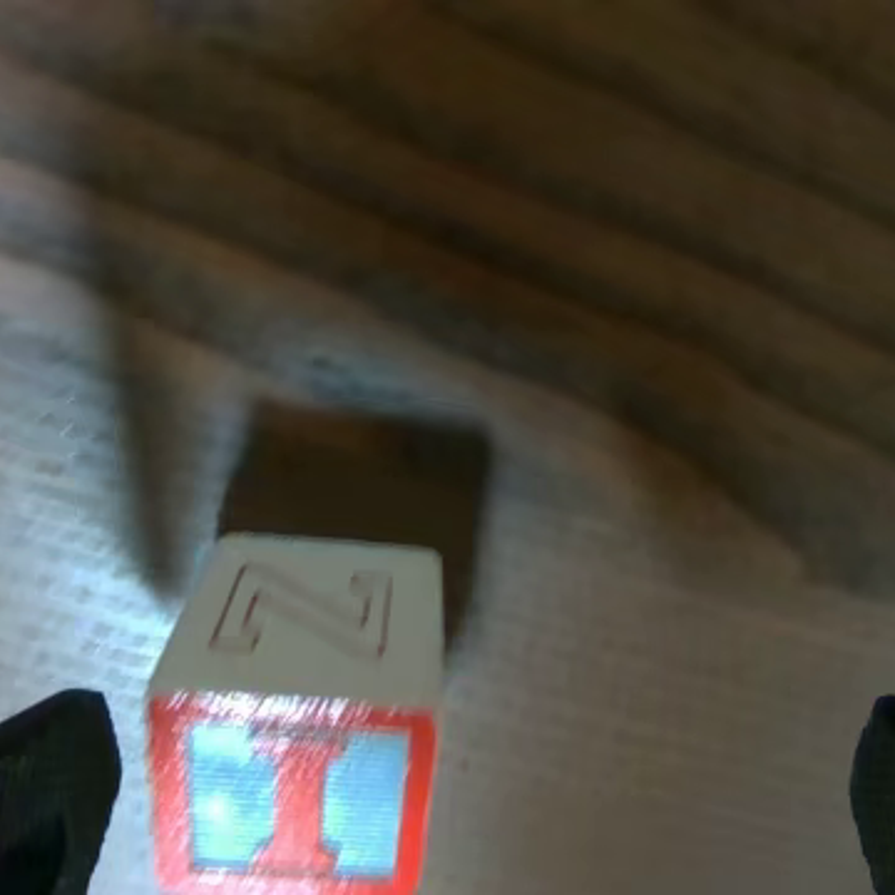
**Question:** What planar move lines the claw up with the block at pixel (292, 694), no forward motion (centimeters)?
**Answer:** 1.7 cm to the left, 1.6 cm up

